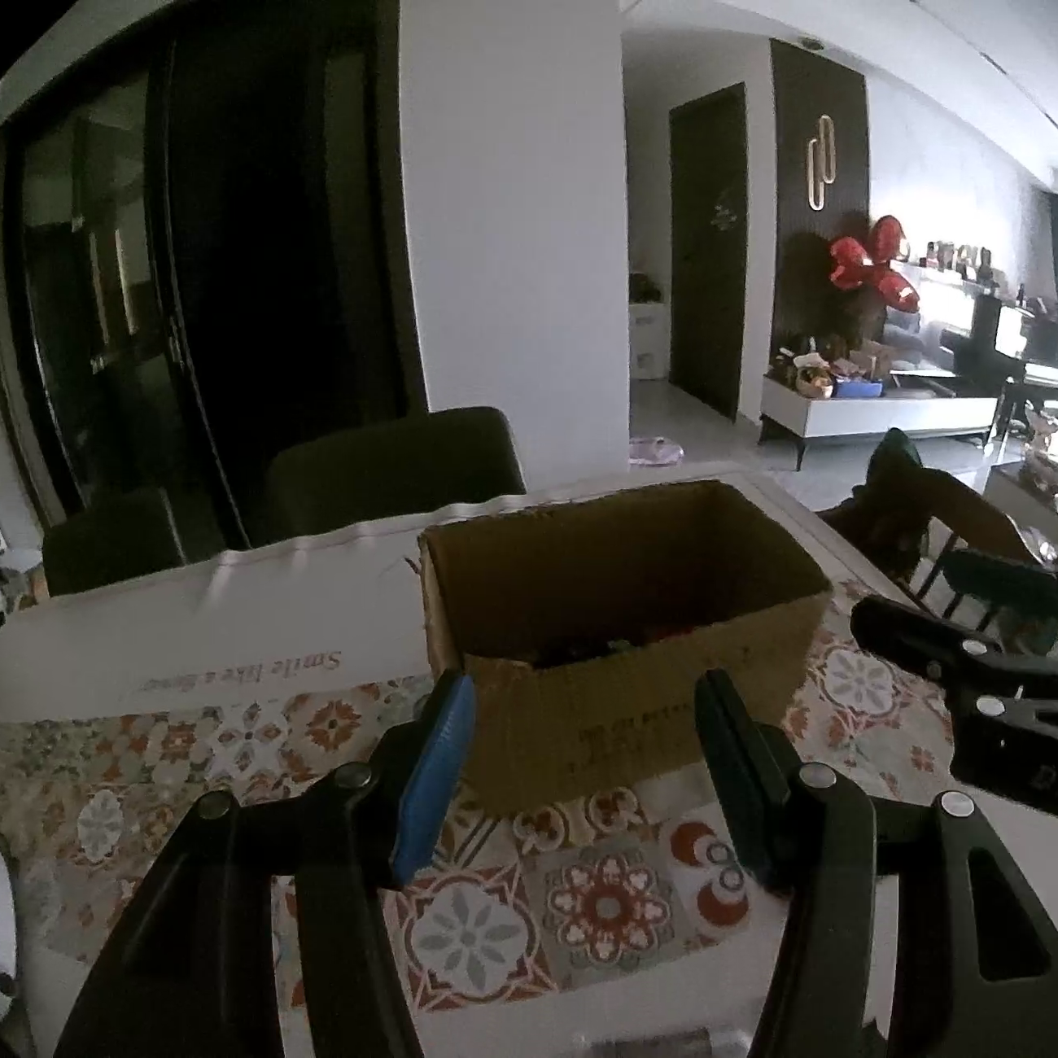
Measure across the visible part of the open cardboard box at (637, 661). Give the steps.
True size ≈ 19.9 cm
Edge pixels: (604, 496), (660, 773)
Apparent size = √((660 - 604)² + (773 - 496)²) = 283 px
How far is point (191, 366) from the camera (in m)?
1.063
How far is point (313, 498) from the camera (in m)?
0.620
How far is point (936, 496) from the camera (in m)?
0.581
